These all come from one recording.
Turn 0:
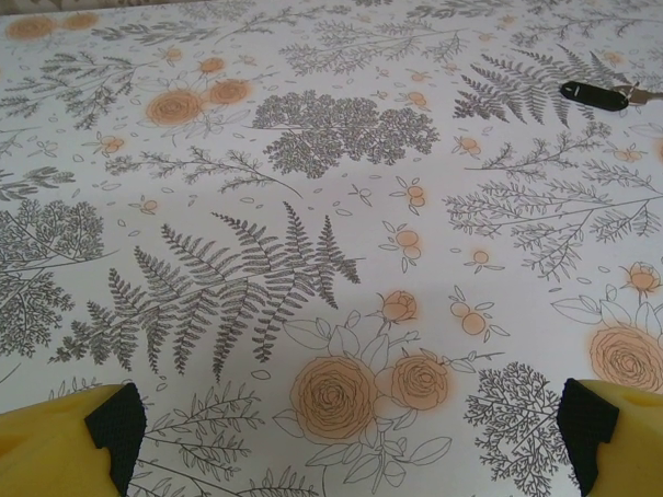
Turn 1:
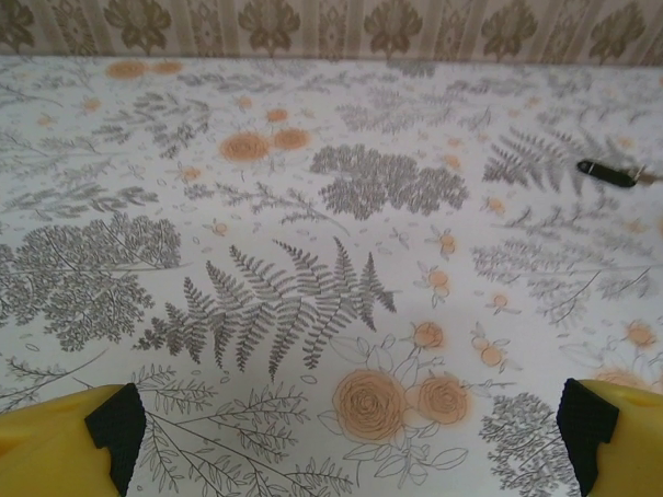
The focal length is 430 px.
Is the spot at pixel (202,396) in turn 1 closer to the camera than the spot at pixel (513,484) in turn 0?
Nope
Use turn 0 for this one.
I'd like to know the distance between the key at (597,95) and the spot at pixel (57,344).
15.5 inches
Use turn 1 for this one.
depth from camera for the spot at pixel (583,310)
10.9 inches
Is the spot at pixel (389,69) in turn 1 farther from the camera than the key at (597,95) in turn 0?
Yep
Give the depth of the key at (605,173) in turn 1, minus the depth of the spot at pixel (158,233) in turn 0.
4.5 inches
